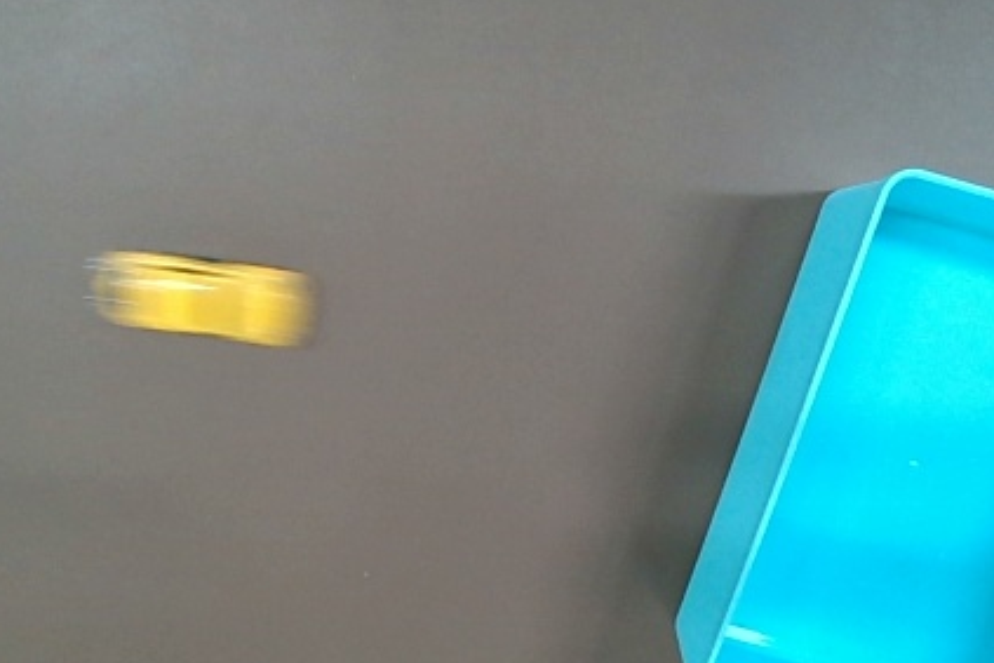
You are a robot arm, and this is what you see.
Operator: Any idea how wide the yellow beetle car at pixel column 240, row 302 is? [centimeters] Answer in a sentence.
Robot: The true width of the yellow beetle car at pixel column 240, row 302 is 4.6 cm.
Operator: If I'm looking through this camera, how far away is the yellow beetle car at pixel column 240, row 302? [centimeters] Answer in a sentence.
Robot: The distance from the camera to the yellow beetle car at pixel column 240, row 302 is 55.9 cm.
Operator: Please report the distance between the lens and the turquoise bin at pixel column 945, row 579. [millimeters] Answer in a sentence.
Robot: The z-distance from the camera to the turquoise bin at pixel column 945, row 579 is 590 mm.
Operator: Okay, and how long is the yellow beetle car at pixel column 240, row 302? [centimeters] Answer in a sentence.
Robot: The longest side of the yellow beetle car at pixel column 240, row 302 is approximately 13.8 cm.
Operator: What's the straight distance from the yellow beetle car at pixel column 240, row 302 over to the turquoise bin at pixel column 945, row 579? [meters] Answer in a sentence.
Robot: The distance of the yellow beetle car at pixel column 240, row 302 from the turquoise bin at pixel column 945, row 579 is about 0.486 m.
